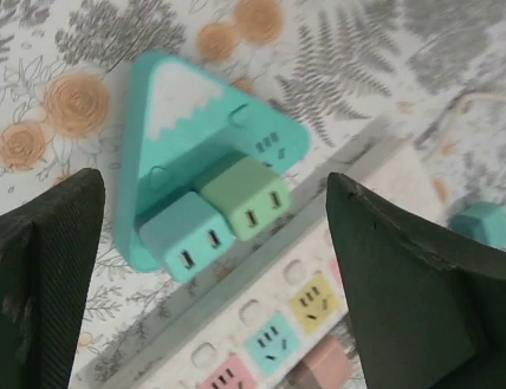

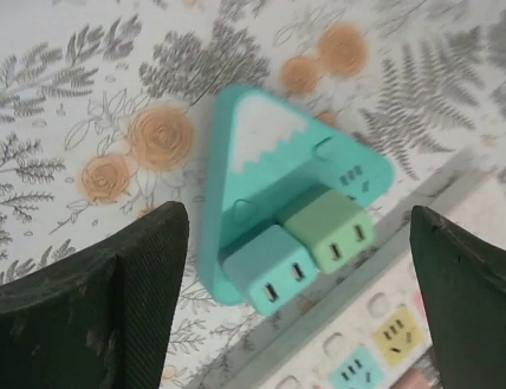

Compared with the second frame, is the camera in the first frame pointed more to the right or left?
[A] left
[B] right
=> [B]
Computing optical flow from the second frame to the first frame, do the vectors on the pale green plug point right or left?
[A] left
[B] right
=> [A]
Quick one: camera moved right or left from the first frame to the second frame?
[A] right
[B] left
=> [B]
